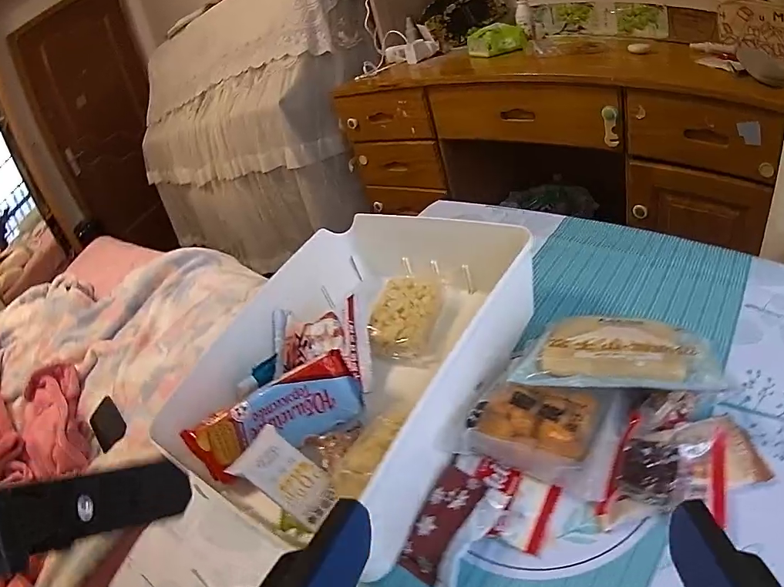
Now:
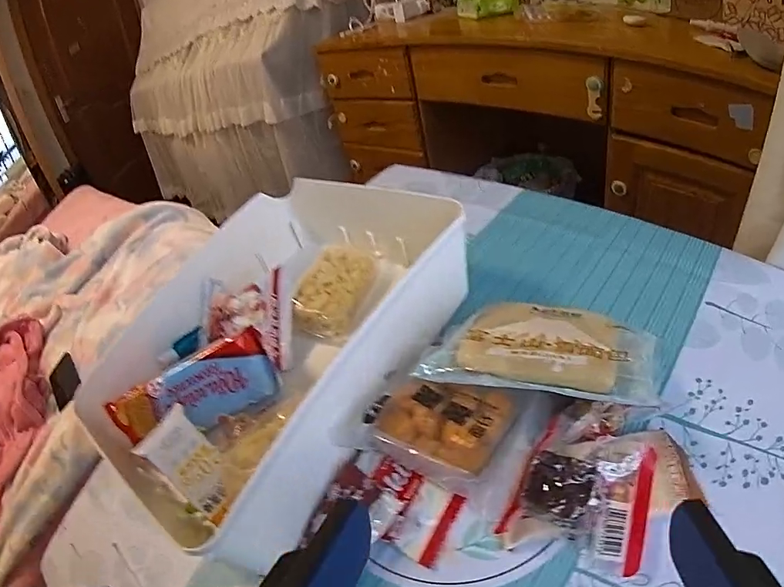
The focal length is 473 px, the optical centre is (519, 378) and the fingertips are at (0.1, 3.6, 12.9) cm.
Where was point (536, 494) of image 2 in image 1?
[631, 475]
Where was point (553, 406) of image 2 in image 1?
[632, 401]
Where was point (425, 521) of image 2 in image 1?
[527, 513]
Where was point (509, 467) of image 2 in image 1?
[602, 457]
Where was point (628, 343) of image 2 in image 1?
[690, 342]
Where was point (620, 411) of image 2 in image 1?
[693, 399]
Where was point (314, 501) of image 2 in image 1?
[418, 505]
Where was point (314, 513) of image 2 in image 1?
[418, 516]
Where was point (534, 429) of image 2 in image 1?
[619, 422]
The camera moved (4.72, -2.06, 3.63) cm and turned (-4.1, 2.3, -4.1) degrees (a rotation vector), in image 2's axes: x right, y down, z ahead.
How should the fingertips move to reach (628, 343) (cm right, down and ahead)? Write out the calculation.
Same point in image 1: (690, 342)
Lens distortion: too large to triangulate
Estimated depth ≈ 30.7 cm
Right of the camera = (x - centre x) · depth / focal length = (628 - 519) · 30.7 / 473 = 7.1 cm
Down from the camera = (y - centre y) · depth / focal length = (343 - 378) · 30.7 / 473 = -2.3 cm
Offset = (right, down, depth) - fingertips = (7.1, -2.3, 30.7) - (0.1, 3.6, 12.9) = (7.0, -5.9, 17.8) cm
Between the fingers? no
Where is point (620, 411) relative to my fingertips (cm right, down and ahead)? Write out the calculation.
Same point in image 1: (693, 399)
Lens distortion: too large to triangulate
Estimated depth ≈ 28.7 cm
Right of the camera = (x - centre x) · depth / focal length = (620 - 519) · 28.7 / 473 = 6.1 cm
Down from the camera = (y - centre y) · depth / focal length = (411 - 378) · 28.7 / 473 = 2.0 cm
Offset = (right, down, depth) - fingertips = (6.1, 2.0, 28.7) - (0.1, 3.6, 12.9) = (6.0, -1.6, 15.8) cm
Between the fingers? no
